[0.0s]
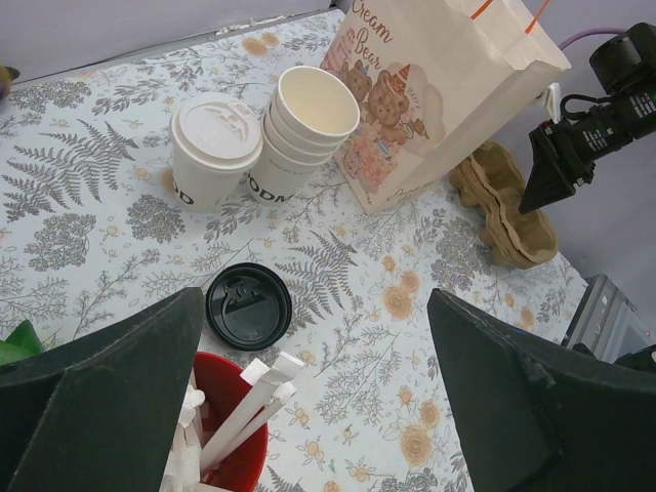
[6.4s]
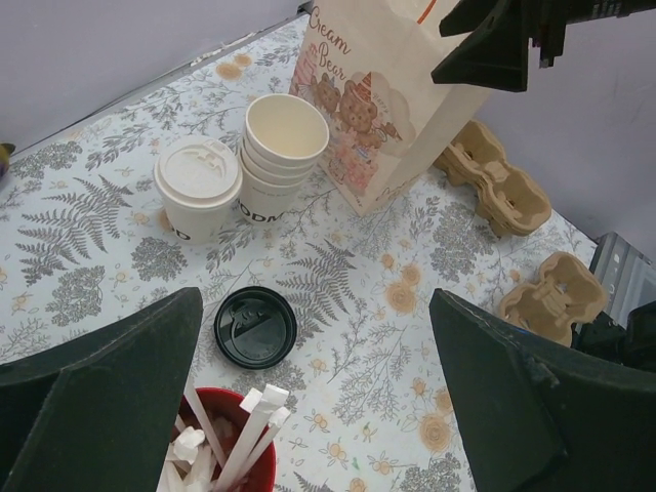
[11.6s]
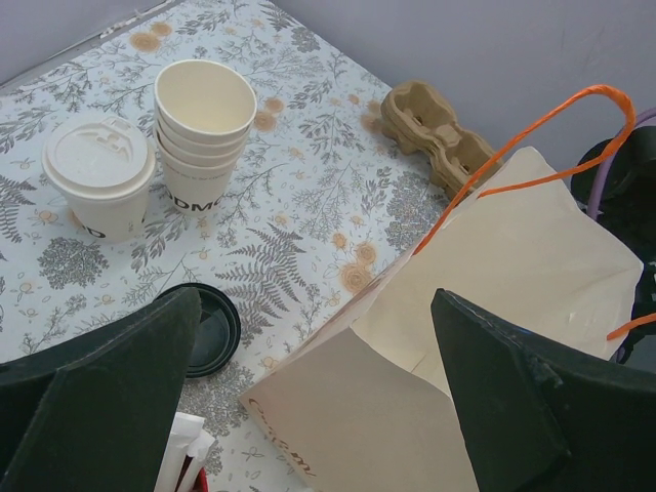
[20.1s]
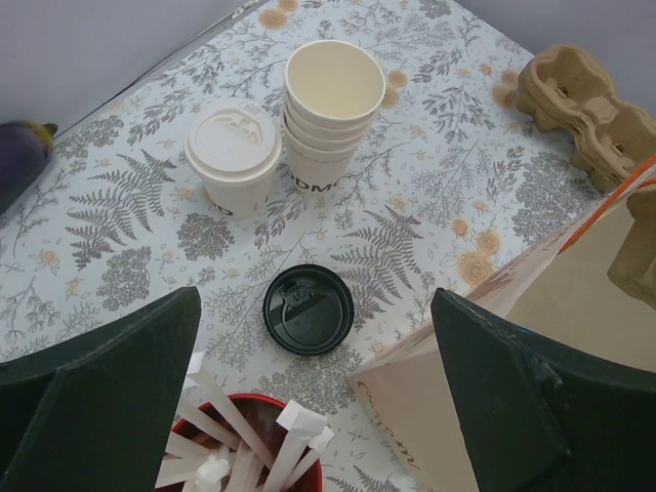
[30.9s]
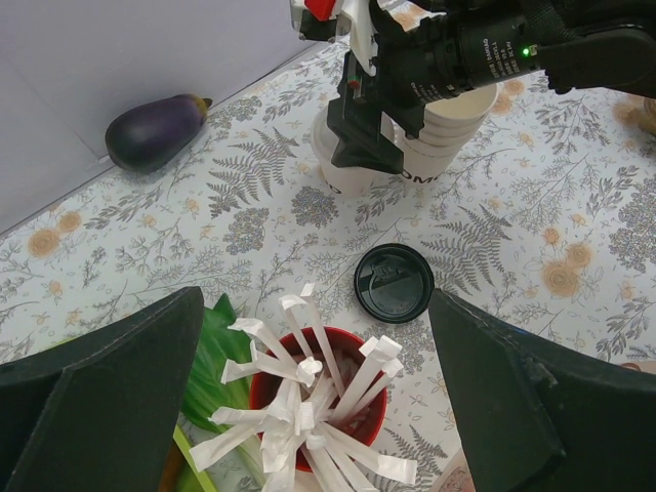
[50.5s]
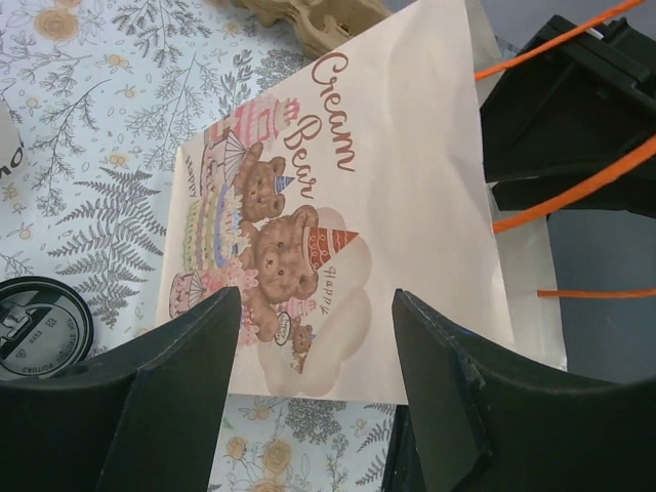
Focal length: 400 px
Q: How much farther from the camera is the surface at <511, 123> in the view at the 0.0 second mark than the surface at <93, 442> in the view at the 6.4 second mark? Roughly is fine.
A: 25 inches
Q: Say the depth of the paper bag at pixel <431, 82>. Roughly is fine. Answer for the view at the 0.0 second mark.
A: 17 inches
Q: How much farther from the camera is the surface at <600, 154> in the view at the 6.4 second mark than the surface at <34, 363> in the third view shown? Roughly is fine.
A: 23 inches
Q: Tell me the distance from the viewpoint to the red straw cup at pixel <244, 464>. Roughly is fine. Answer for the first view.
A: 10 inches
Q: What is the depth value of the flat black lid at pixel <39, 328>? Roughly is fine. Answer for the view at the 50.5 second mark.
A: 13 inches
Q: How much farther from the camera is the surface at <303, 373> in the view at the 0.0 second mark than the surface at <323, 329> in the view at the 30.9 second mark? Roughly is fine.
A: 5 inches
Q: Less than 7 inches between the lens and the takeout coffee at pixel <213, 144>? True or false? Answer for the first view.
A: false
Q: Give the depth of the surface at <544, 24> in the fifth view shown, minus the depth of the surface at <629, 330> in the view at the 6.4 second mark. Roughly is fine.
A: -11 inches
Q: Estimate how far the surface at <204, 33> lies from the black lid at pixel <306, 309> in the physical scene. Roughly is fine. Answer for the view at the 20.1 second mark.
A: 16 inches
